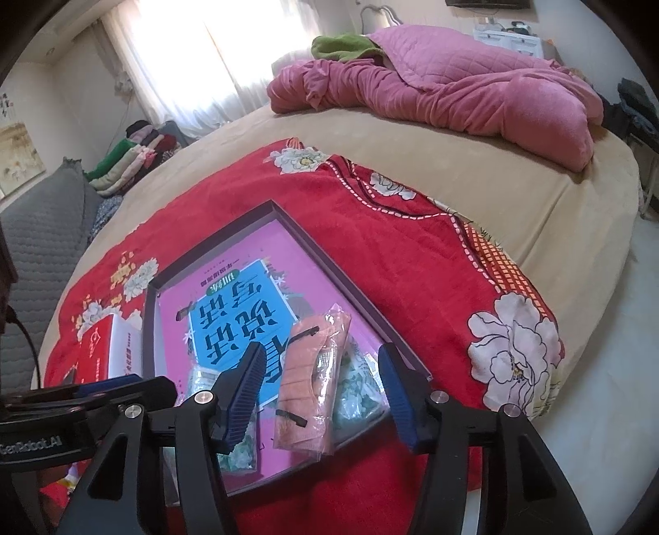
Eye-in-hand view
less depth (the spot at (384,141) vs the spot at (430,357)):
spot at (430,357)
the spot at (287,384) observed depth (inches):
5.9
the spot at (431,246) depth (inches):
9.3
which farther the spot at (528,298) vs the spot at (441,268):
spot at (441,268)
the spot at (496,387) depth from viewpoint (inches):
5.5
